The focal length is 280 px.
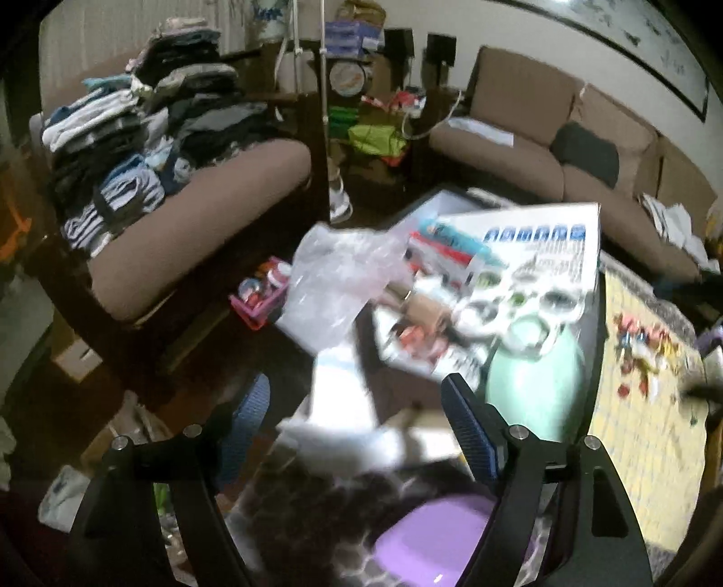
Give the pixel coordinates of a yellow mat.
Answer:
(640, 459)

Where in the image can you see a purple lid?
(434, 538)

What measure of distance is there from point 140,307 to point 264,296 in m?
0.372

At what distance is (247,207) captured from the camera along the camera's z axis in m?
0.630

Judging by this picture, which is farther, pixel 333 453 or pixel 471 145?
pixel 471 145

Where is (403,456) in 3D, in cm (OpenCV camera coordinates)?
(2.8, 9.0, 14.0)

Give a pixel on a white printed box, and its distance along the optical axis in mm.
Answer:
(548,250), 247 mm

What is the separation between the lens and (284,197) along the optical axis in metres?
0.750

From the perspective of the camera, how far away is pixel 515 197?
3.119 ft

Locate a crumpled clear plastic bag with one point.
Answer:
[339,276]

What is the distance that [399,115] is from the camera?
108.8cm

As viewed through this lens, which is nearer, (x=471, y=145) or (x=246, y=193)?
(x=246, y=193)

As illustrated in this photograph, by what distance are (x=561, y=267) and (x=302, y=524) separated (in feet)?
1.195

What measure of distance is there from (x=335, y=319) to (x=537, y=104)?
162.5 cm

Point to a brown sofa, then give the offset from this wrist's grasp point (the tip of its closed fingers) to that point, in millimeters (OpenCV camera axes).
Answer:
(542, 149), offset (960, -800, 896)

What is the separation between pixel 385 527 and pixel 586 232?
37.6 centimetres

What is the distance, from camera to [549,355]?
0.168 meters

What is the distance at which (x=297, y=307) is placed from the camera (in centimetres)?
22.0

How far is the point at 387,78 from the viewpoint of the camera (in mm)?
1336

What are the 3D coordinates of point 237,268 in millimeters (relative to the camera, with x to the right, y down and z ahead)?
(-324, -85, 717)

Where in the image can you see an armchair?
(204, 235)

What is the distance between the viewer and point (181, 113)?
524 millimetres

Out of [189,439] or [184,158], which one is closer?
[189,439]
